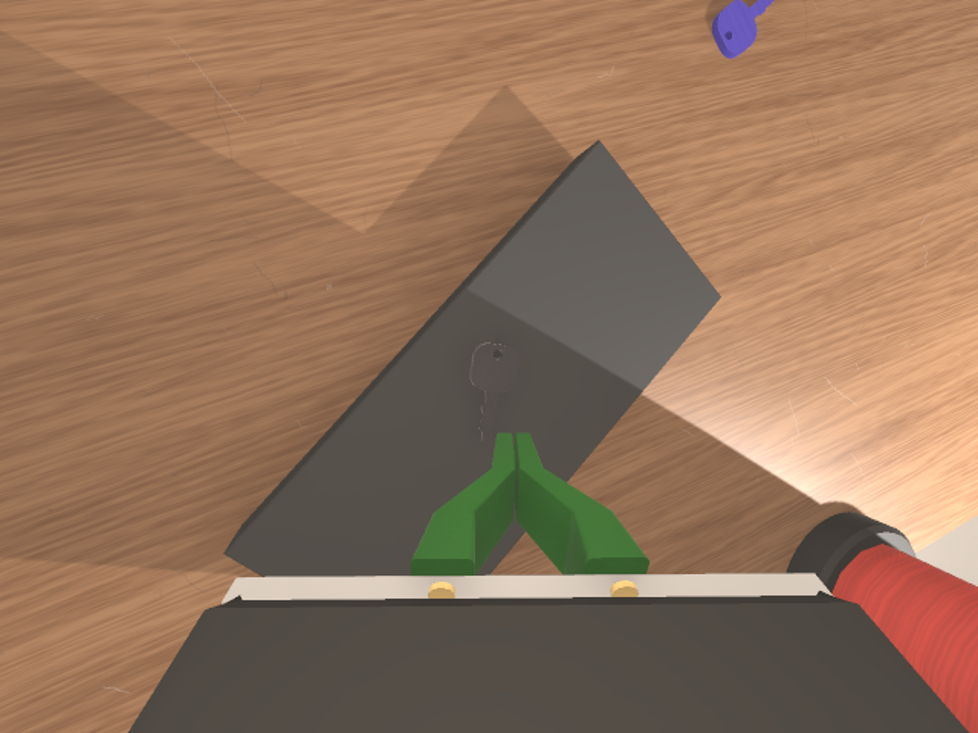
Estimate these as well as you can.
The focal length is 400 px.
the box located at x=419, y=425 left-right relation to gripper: left
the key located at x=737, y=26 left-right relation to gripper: right
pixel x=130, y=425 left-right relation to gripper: left
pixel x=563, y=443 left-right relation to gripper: right
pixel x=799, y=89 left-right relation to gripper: right
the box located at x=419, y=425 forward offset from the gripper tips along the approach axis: 3.3 cm
